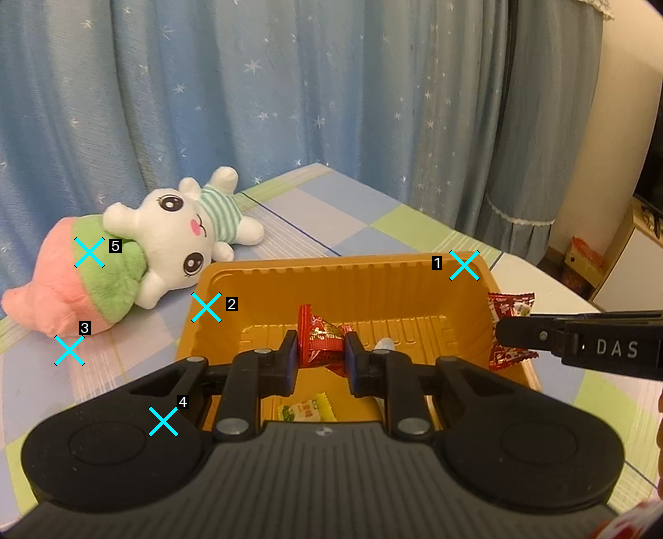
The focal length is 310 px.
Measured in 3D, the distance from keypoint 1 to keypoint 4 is 0.29 m.
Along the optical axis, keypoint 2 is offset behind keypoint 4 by 0.20 m.
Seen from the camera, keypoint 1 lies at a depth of 0.28 m.
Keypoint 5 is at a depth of 0.26 m.
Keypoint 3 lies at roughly 0.28 m from the camera.
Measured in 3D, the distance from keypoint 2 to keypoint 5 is 0.15 m.
